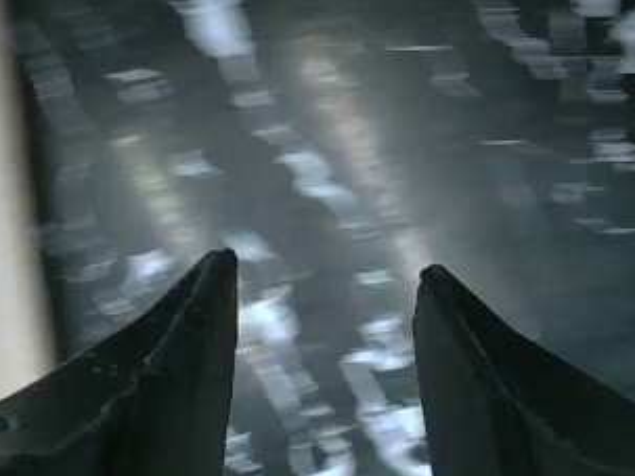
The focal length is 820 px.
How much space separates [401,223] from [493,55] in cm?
6.2

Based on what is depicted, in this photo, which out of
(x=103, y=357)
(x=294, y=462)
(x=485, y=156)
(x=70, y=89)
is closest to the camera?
(x=103, y=357)

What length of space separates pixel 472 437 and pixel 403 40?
162 millimetres

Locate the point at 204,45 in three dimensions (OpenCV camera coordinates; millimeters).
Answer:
(-35, -60, 252)

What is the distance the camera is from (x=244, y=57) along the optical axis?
0.250m

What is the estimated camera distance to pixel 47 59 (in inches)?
10.68

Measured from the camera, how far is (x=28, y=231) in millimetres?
310

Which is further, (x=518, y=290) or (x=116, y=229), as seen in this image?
(x=116, y=229)

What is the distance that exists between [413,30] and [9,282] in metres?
0.189

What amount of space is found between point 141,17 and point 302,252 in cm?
9.3

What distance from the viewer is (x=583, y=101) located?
226 millimetres

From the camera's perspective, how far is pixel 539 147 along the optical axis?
0.236 m

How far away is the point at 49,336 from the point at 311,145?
14.8 cm

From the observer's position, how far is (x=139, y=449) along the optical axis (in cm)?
7.9

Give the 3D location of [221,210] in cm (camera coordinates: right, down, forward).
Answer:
(-3.3, -1.0, 28.0)

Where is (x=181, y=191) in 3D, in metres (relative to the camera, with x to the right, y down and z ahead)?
(-0.047, -0.016, 0.281)

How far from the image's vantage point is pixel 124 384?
9.0 cm

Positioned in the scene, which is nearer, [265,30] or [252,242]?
[265,30]

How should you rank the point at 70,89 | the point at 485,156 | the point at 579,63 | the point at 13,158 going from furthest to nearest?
the point at 13,158 > the point at 70,89 > the point at 485,156 > the point at 579,63

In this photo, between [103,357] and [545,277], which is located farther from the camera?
[545,277]

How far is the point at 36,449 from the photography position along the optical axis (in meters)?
0.069

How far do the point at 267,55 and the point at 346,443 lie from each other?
15.1 centimetres

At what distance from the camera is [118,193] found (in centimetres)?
29.0
